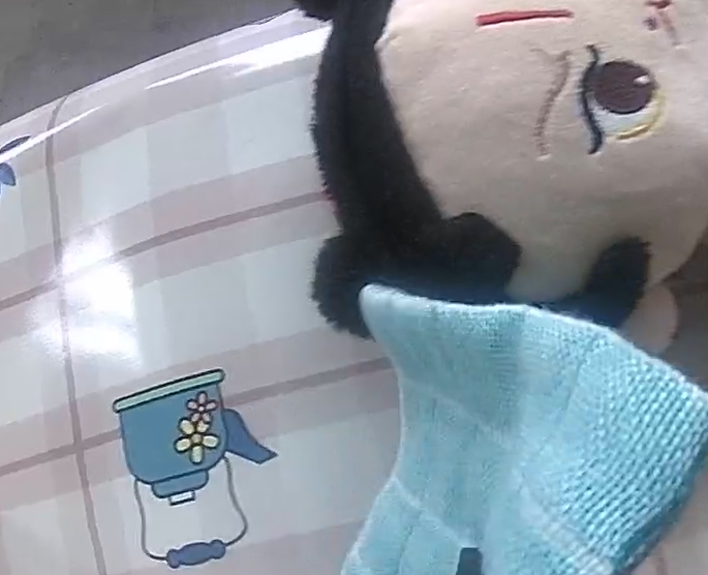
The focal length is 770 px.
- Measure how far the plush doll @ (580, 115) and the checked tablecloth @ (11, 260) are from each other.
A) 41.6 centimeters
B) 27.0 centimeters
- B
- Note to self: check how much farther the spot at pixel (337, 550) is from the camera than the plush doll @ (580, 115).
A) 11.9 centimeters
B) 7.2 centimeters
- B
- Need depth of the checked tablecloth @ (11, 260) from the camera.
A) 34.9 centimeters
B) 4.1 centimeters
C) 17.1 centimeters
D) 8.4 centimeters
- A
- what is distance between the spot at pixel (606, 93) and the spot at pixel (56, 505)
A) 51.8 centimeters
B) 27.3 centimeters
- B
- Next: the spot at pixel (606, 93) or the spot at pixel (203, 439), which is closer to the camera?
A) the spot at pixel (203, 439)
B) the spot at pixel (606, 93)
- B
